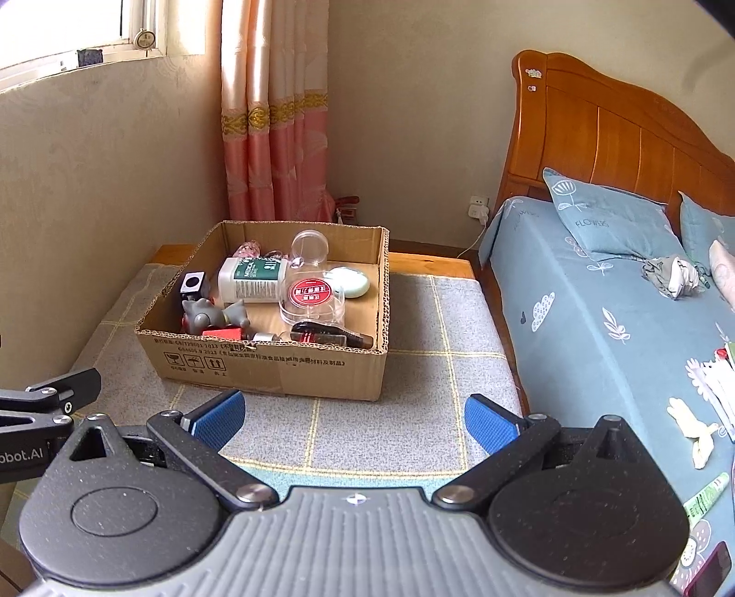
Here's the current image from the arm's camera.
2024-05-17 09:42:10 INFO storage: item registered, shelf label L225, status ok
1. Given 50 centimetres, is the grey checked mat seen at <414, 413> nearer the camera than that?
yes
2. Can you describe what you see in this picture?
My two gripper jaws are in front of a cloth-covered table holding an open cardboard box of assorted small items, with a curtain behind it and a bed to the right.
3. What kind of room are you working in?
A bedroom.
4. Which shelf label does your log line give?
The log line gives shelf label L225.
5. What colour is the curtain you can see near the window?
The curtain is pink.
